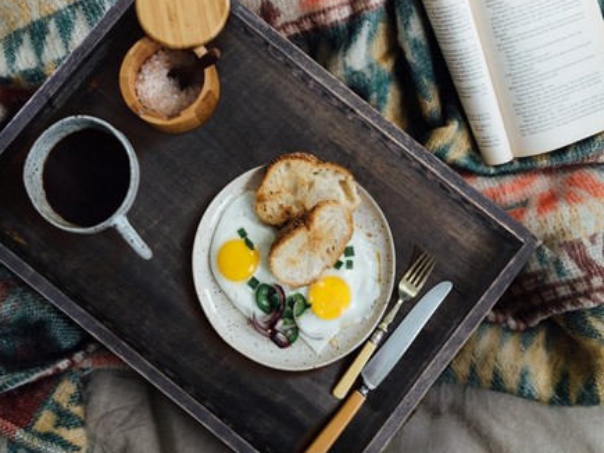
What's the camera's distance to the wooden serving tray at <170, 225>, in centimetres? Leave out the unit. 115.2
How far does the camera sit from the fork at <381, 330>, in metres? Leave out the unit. 1.133
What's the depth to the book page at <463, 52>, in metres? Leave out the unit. 1.210
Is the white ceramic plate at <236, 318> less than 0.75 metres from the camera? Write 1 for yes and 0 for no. 0
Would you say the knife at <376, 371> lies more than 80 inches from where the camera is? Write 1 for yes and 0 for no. 0
